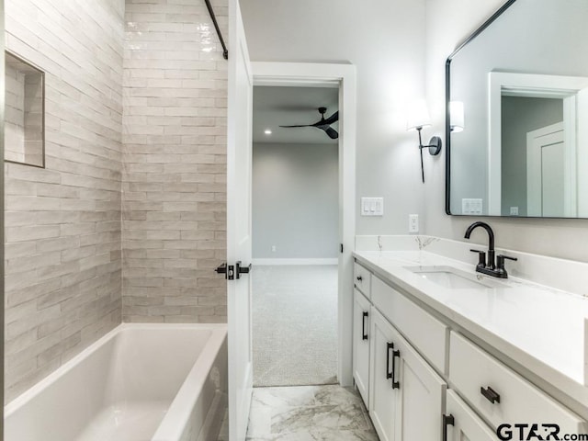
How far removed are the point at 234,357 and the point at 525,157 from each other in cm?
150

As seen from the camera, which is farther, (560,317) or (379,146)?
(379,146)

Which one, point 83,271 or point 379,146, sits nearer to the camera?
point 83,271

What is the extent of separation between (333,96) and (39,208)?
3360 mm

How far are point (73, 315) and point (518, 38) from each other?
2.41 meters

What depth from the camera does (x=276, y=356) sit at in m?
2.26

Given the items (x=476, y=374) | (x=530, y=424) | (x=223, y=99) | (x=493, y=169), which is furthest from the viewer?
(x=223, y=99)

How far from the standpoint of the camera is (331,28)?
6.08ft

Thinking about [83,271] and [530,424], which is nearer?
[530,424]

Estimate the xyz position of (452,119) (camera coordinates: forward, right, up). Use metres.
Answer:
(1.64, 0.94, 0.60)

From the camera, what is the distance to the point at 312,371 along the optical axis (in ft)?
6.69

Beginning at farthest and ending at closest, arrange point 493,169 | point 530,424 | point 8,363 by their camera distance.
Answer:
1. point 493,169
2. point 8,363
3. point 530,424

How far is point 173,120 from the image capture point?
173 centimetres

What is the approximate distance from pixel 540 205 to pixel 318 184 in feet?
16.6

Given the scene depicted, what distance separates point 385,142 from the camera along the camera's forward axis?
1912mm

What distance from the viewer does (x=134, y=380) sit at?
1.60 m

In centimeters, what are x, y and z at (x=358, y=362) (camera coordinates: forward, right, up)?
(173, 41, -89)

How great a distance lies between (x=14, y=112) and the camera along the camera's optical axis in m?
1.06

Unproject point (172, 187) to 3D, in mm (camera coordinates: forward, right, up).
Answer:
(1745, -768, 206)

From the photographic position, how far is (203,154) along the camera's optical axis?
68.9 inches

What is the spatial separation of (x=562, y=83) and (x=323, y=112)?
3310mm

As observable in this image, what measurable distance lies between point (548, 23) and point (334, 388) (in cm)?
217

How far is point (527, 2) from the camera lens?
1.17m
